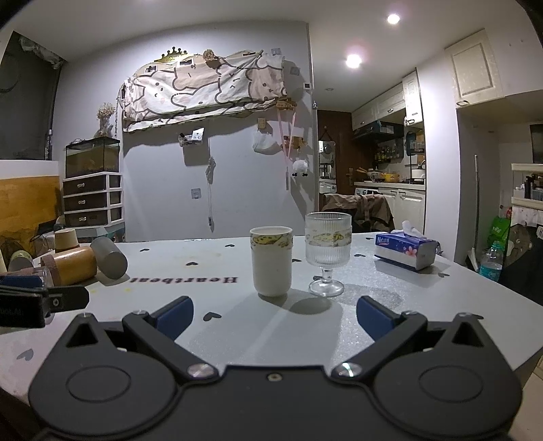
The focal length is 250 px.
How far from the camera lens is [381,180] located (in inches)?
110.83

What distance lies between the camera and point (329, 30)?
4.118 ft

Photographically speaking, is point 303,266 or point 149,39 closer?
point 303,266

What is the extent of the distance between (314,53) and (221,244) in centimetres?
178.7

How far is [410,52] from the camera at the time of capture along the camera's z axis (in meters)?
1.355

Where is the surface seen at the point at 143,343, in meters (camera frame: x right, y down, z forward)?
(-0.042, 0.034, 0.067)

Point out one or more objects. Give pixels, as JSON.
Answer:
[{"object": "yellow patterned rim band", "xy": [271, 240]}]

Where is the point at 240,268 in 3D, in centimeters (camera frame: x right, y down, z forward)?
(-7.5, 6.8, 50.9)

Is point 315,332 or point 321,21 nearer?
point 315,332

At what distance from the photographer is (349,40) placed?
4.453 feet

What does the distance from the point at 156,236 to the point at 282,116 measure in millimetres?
978

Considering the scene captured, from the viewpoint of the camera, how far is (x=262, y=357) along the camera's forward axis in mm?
237

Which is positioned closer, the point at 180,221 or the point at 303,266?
the point at 303,266

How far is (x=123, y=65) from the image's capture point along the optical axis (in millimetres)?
1094

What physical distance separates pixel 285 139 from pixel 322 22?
0.887 m

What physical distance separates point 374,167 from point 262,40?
2.750 meters

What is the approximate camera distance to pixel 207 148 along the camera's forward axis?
1.276 metres

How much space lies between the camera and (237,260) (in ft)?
1.852
